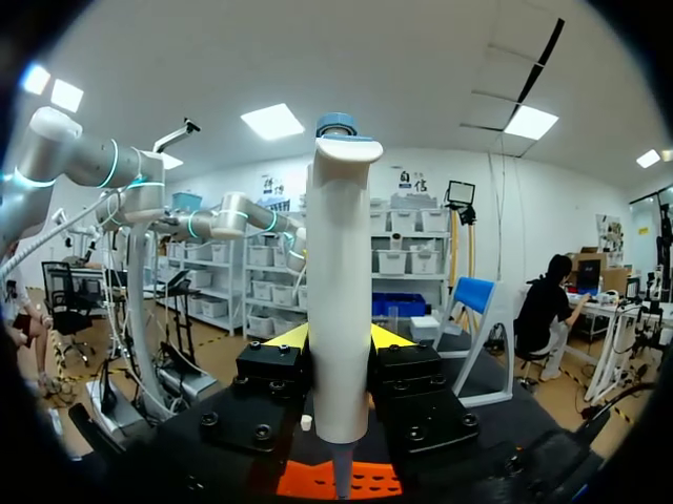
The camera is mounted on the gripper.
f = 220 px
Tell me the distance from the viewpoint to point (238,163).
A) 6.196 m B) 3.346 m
B)
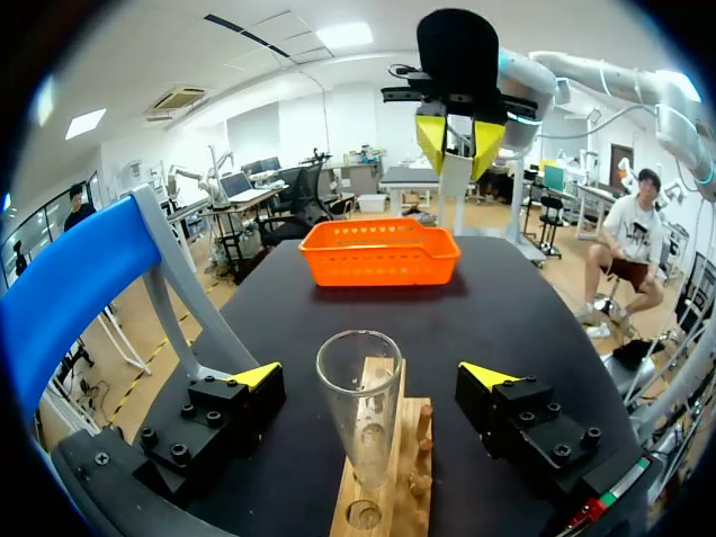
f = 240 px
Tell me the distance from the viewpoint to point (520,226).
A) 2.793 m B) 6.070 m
A)
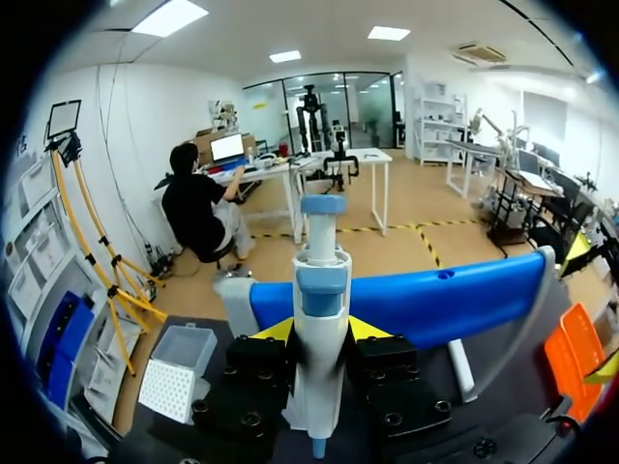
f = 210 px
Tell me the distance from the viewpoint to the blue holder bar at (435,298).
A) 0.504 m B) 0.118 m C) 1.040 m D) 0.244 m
B)
